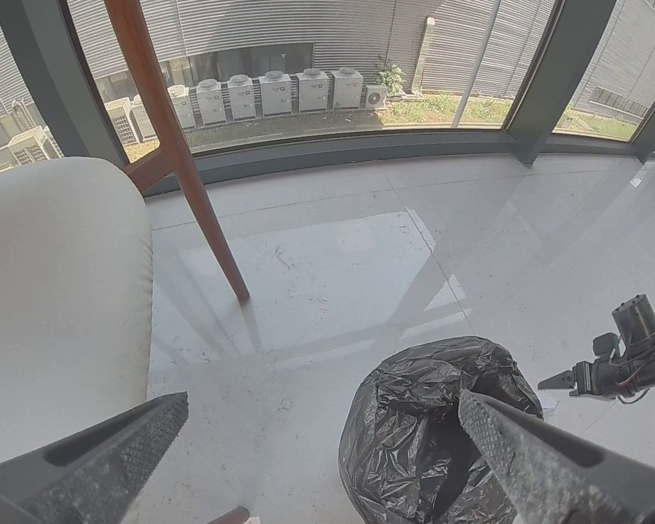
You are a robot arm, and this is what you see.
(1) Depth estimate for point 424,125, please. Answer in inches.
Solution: 36.8 inches.
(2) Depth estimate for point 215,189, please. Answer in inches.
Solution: 30.6 inches.
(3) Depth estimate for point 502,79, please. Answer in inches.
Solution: 33.0 inches.
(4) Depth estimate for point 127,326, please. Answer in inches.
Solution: 5.4 inches.
